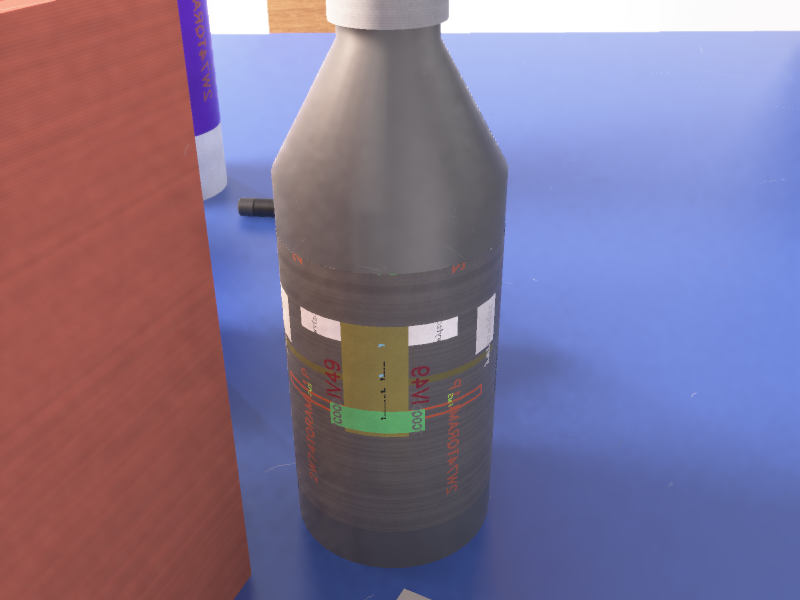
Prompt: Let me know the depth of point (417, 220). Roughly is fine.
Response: 20 centimeters

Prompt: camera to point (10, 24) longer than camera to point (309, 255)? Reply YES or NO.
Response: NO

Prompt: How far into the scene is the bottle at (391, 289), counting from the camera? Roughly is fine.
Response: 21 centimeters

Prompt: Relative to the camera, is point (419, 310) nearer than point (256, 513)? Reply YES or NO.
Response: YES

